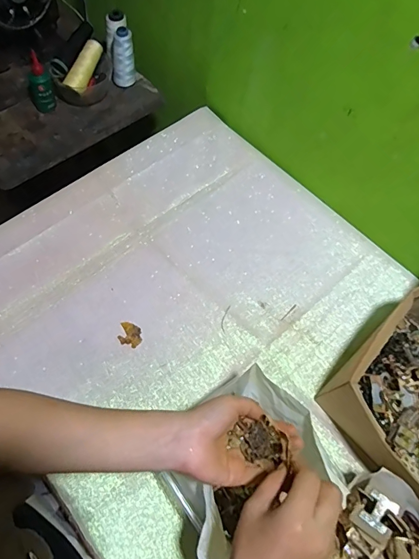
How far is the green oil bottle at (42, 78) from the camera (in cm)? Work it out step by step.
Opposite edges: (31, 50), (47, 113)
Real span: about 12.6 cm
Apparent span = sqrt((47 - 31)^2 + (113 - 50)^2) = 65 px
Focal length: about 400 px
Depth = focal length * real span / apparent span = 400 * 12.6 / 65 = 77.5 cm
